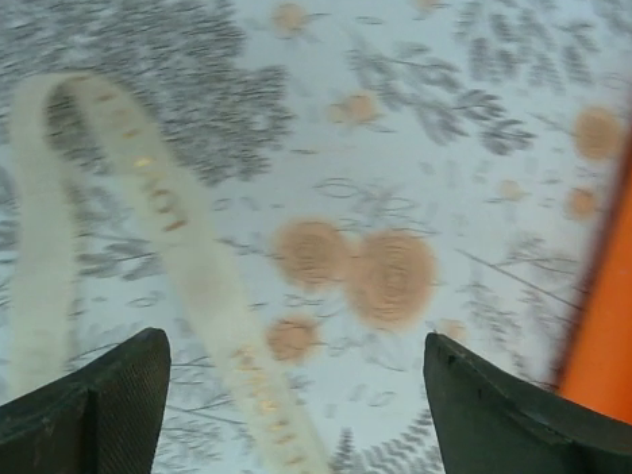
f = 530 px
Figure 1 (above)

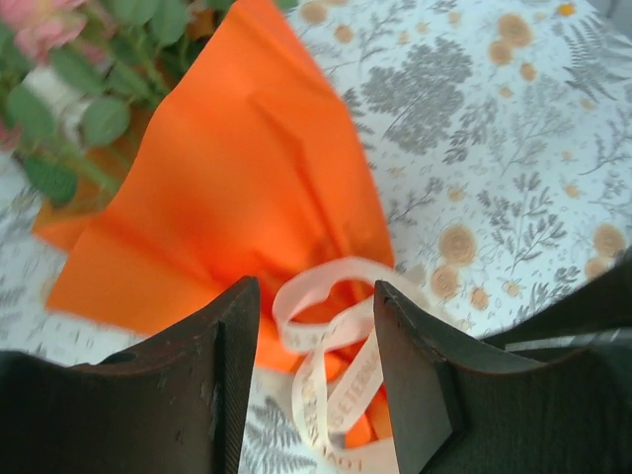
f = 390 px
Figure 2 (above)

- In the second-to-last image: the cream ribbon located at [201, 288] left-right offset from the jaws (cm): 3.8 left
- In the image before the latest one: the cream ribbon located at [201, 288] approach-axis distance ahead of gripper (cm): 5.4
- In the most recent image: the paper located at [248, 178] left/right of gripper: left
